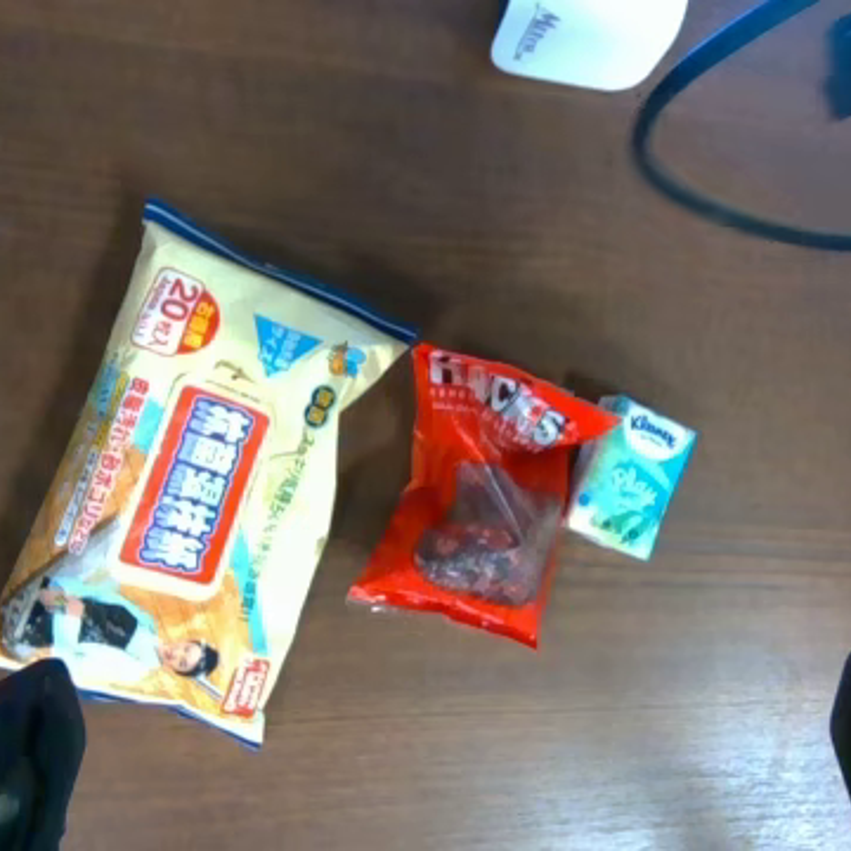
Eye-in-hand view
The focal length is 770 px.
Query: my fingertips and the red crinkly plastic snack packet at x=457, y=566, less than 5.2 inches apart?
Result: No.
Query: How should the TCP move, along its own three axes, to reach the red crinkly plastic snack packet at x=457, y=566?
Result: Left 0.1 inches, down 5.7 inches, forward 8.8 inches.
